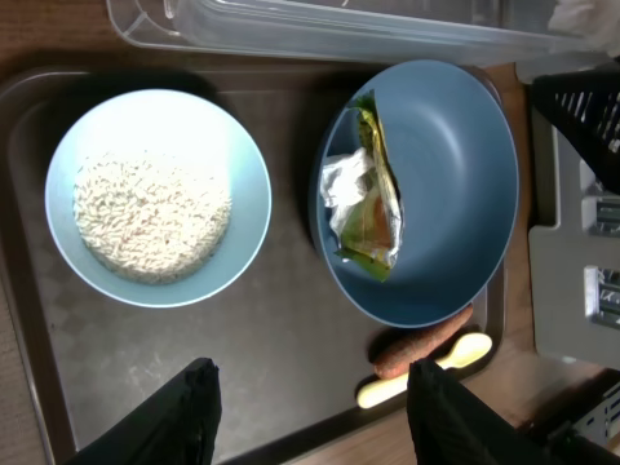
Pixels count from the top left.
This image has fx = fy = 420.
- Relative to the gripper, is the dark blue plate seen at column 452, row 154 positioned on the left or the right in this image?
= right
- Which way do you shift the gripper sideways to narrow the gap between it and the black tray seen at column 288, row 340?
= left
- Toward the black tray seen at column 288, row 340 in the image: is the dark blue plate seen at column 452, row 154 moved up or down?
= down
